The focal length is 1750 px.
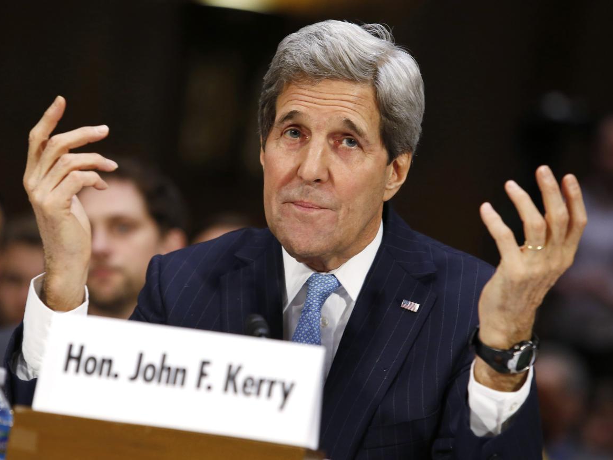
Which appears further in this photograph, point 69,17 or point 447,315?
point 69,17

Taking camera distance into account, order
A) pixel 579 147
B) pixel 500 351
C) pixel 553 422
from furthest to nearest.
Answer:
1. pixel 579 147
2. pixel 553 422
3. pixel 500 351

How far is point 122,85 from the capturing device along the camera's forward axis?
471 inches

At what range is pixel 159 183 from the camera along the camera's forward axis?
25.8ft

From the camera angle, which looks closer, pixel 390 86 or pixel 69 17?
pixel 390 86

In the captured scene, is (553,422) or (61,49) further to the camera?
(61,49)

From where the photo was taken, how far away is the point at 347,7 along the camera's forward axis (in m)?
12.1

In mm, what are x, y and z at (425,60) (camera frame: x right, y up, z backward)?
(781, 1112, -11504)

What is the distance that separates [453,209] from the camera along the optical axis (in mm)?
11590

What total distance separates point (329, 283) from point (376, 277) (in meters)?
0.12

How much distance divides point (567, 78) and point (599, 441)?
9.92ft

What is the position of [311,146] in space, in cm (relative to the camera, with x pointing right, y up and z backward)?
(1, 19, -405)

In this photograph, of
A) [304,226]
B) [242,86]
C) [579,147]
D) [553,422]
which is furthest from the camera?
[242,86]

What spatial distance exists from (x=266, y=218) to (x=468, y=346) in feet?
2.17

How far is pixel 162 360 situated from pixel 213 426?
0.18 m

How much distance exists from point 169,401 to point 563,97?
8.51 metres

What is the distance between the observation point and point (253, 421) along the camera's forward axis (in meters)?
2.79

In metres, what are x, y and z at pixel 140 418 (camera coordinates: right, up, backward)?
(-0.27, -0.30, -2.83)

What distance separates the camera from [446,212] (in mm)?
11598

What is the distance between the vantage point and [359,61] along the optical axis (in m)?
4.07

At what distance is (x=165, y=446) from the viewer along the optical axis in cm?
276

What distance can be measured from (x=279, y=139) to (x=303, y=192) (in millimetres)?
220

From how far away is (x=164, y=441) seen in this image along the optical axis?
2.77 meters
